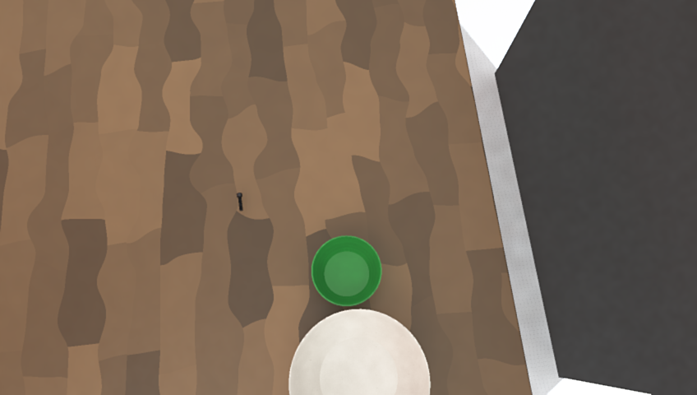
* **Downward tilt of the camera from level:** 74°
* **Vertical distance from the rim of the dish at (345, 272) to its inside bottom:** 3.3 centimetres
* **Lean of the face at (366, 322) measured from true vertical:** 36°
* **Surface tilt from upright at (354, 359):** 90°
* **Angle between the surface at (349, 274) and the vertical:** 90°
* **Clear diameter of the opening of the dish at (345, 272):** 8.3 centimetres
